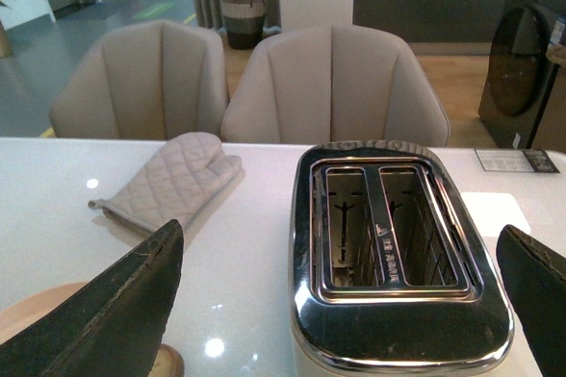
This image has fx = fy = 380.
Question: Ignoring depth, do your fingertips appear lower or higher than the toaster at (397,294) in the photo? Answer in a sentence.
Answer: In the photo, the fingertips appear higher than the toaster at (397,294).

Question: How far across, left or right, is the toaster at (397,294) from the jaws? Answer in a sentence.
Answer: The side-to-side move that centers the gripper on the toaster is 53 mm right.

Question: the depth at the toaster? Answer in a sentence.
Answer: The z-distance from the camera to the toaster is 262 mm.

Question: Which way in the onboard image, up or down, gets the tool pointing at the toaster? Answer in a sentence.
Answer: To line up on the toaster, the camera view shows the gripper should go down.

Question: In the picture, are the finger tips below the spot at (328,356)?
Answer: No.

